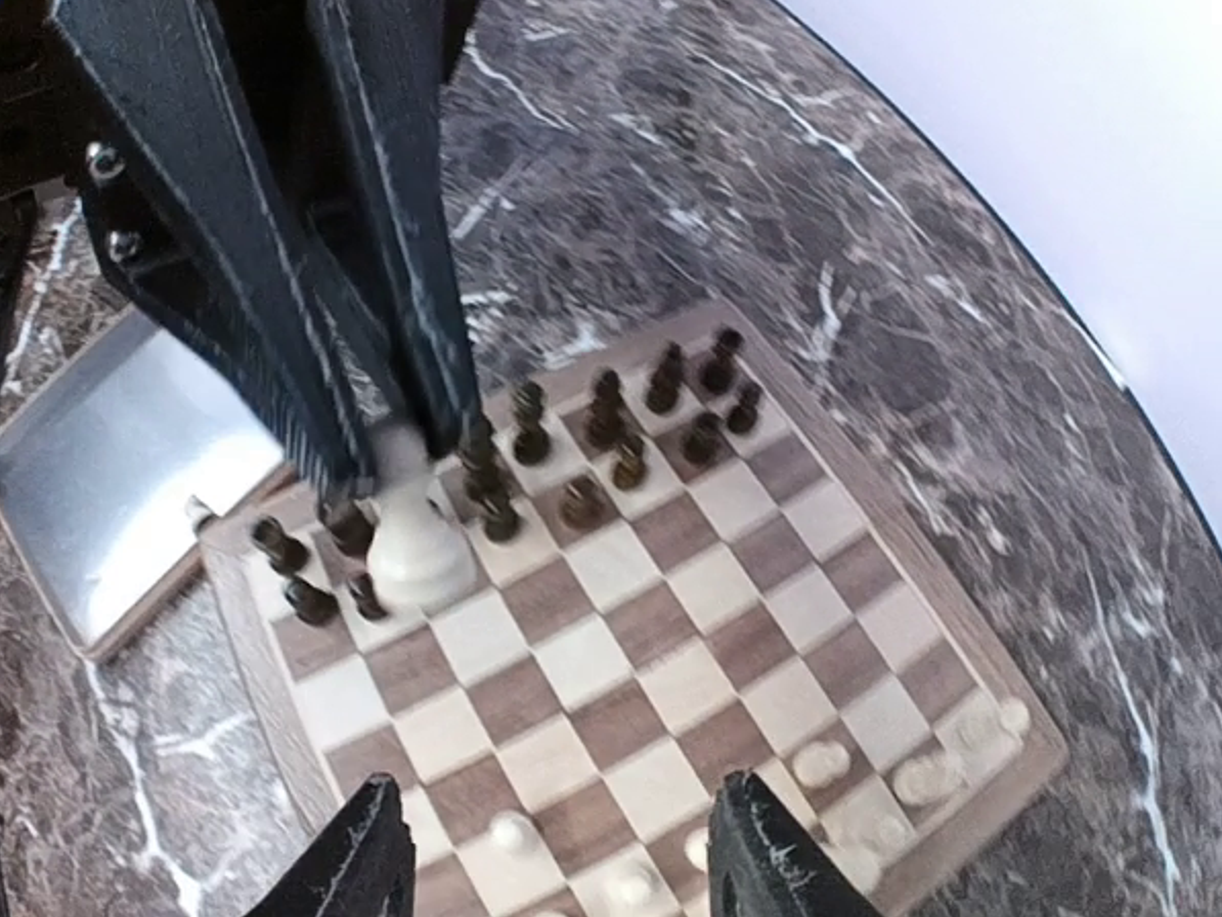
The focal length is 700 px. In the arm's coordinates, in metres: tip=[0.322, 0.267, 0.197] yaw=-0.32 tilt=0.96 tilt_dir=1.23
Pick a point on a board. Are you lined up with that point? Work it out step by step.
Board: pixel (756, 604)
Spot straight below the gripper: (549, 811)
Gap right in the picture ≈ 0.084 m
Gap up in the picture ≈ 0.080 m
Picture right, in the arm's axes = (cos(yaw), sin(yaw)) = (cos(-0.32), sin(-0.32)) = (0.949, -0.315)
Picture up, in the arm's axes = (-sin(yaw), cos(yaw)) = (0.315, 0.949)
Move = gap right · picture right + gap up · picture up = 0.084 · (0.949, -0.315) + 0.080 · (0.315, 0.949) = (0.105, 0.049) m
New position = tip + move = (0.322, 0.267) + (0.105, 0.049) = (0.427, 0.316) m
Length of the move = √(0.105² + 0.049²) = 0.116 m
Lined up (within 0.02 m)? 0.116 ≥ 0.02, so no
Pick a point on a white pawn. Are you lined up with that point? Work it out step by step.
White pawn: pixel (516, 838)
Spot straight below the gripper: (549, 811)
Gap right in the picture ≈ -0.011 m
Gap up in the picture ≈ -0.010 m
Picture right, in the arm's axes = (cos(yaw), sin(yaw)) = (cos(-0.32), sin(-0.32)) = (0.949, -0.315)
Picture up, in the arm's axes = (-sin(yaw), cos(yaw)) = (0.315, 0.949)
Move = gap right · picture right + gap up · picture up = -0.011 · (0.949, -0.315) + (-0.010) · (0.315, 0.949) = (-0.014, -0.006) m
New position = tip + move = (0.322, 0.267) + (-0.014, -0.006) = (0.308, 0.261) m
Length of the move = √((-0.014)² + (-0.006)²) = 0.015 m
Lined up (within 0.02 m)? 0.015 < 0.02, so yes
